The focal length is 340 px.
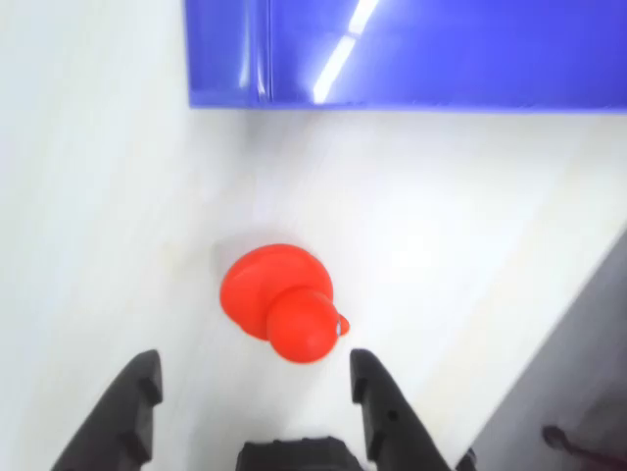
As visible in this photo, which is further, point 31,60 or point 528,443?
point 528,443

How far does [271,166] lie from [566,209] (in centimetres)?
18.2

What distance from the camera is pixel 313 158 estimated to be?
0.644ft

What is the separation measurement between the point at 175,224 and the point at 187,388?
0.10 m

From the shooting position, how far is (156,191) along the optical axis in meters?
0.19

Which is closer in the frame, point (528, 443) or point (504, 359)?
point (504, 359)

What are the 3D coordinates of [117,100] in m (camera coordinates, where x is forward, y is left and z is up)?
(0.189, 0.094, 0.087)

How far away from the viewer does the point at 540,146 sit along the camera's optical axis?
0.20 metres

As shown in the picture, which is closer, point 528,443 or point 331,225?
point 331,225

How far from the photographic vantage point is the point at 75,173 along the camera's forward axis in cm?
18.8

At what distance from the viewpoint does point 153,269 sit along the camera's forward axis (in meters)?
0.19

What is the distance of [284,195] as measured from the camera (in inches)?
7.70

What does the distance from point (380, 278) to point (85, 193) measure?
17.4 centimetres

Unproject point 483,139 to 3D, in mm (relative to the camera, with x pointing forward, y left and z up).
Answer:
(201, -116, 69)

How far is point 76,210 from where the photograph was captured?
0.19m

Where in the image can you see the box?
[411,54]

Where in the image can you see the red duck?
[281, 302]

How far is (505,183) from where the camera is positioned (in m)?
0.20

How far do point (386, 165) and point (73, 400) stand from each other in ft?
0.74
